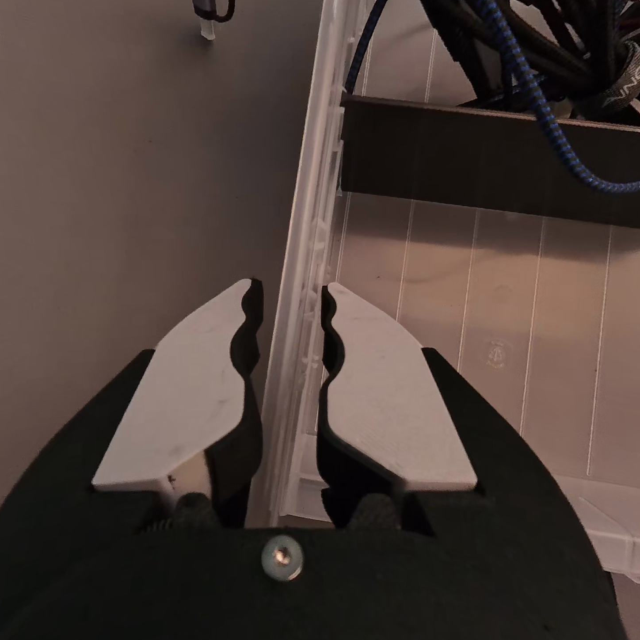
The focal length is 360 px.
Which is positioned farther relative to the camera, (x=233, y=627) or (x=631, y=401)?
(x=631, y=401)

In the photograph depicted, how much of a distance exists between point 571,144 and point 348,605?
0.166 m

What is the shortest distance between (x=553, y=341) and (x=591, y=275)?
1.62 inches

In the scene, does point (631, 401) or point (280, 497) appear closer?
point (280, 497)

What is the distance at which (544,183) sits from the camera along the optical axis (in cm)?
16.9

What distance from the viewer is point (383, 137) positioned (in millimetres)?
148

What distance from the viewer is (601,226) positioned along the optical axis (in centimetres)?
20.1

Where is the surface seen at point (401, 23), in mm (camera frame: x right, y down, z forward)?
(44, -168, 200)

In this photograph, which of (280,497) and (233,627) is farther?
(280,497)

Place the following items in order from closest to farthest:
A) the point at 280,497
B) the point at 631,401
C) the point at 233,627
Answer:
1. the point at 233,627
2. the point at 280,497
3. the point at 631,401

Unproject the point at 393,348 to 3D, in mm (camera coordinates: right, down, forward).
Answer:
(18, 7, 96)

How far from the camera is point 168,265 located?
191 millimetres

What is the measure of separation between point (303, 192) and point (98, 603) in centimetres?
10.4

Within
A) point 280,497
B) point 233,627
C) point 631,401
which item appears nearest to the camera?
point 233,627

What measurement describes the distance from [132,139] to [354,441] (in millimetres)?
210

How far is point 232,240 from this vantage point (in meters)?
0.193

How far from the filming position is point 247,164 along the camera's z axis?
195 millimetres

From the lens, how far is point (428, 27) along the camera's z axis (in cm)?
20.1

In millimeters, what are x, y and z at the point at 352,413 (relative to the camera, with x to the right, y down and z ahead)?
(6, 20, 77)

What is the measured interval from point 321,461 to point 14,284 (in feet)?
0.693

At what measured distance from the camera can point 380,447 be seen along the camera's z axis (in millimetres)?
71

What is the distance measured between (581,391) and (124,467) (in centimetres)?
21.7

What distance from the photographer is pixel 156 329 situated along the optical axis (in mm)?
190
